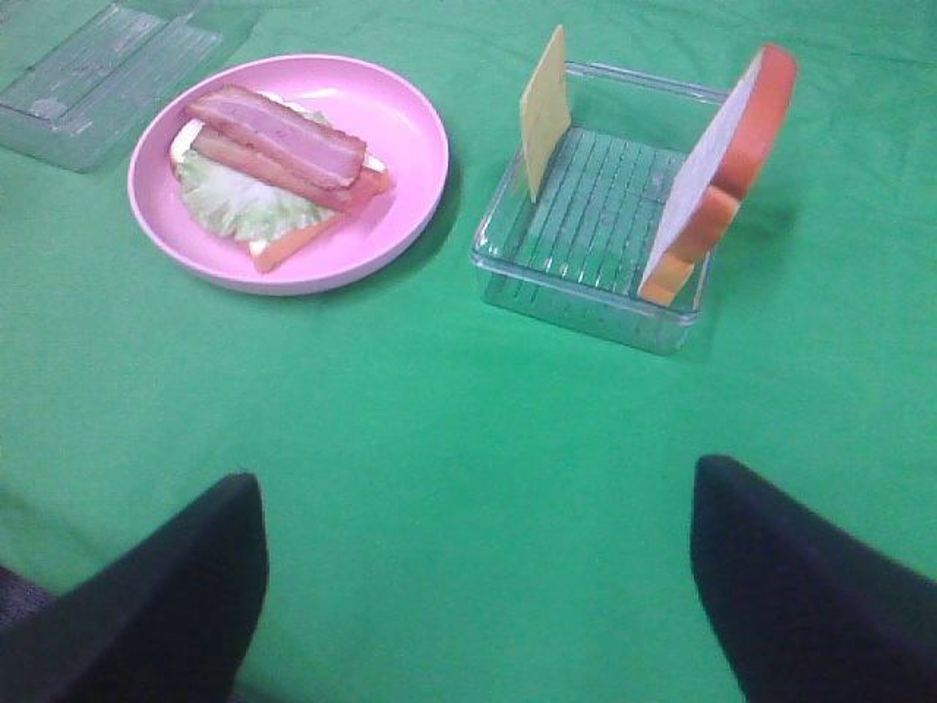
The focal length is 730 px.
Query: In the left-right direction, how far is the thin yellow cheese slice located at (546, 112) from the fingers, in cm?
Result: right: 6.2 cm
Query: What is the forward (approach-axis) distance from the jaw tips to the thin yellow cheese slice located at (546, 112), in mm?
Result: 411 mm
